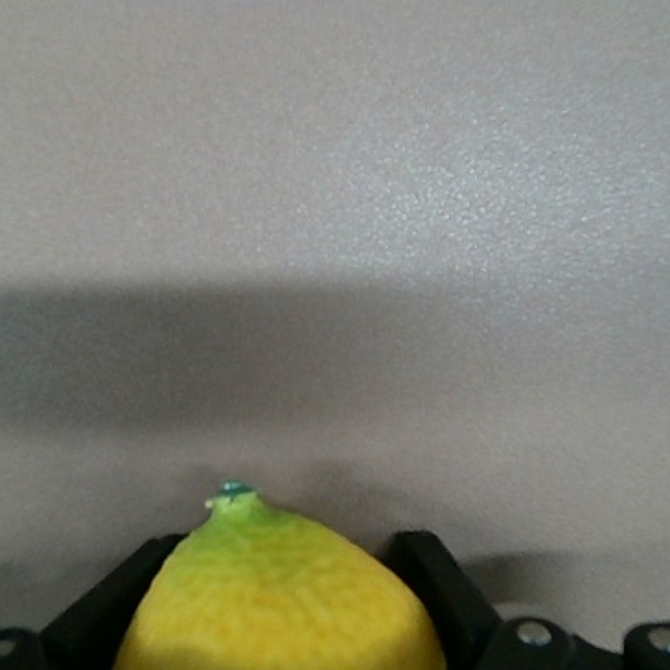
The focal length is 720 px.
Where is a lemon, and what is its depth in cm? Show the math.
Location: (273, 630)
Edge pixels: (138, 609), (424, 609)
Span in pixels = 424 - 138 = 286 px
Actual span ~ 4.8 cm
Distance = focal length * actual span / span in pixels = 720 * 4.8 / 286 = 12.1 cm
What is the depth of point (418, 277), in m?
0.146
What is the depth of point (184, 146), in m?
0.144
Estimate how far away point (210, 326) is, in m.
0.146
